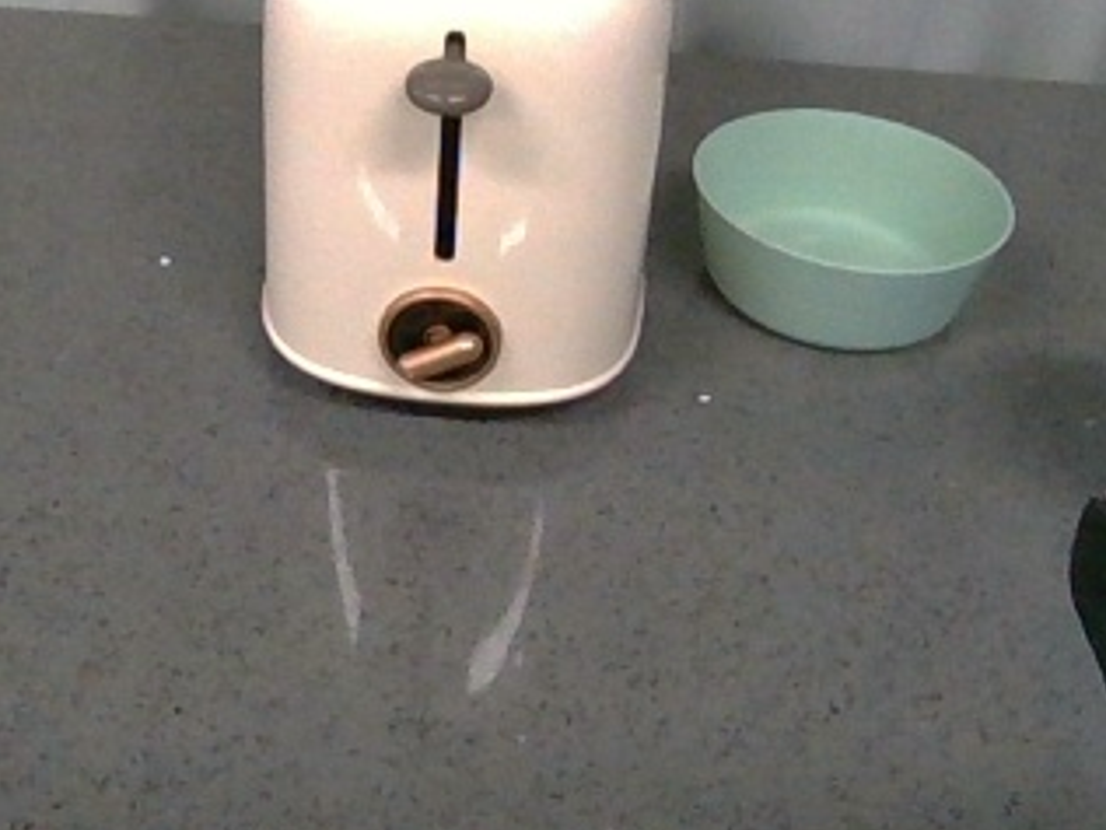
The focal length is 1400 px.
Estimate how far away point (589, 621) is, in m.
0.401
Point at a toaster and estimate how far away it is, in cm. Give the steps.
Location: (460, 68)
Endpoints: (264, 96), (663, 96)
Size in pixels = 663 - 264 = 399 px
Real size ≈ 12.0 cm
Distance from the camera = focal length * real size / size in pixels = 1400 * 12.0 / 399 = 42.1 cm
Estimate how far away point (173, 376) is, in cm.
49.5
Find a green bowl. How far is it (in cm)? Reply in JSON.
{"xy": [855, 225], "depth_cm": 58.4}
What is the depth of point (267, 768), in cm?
35.6
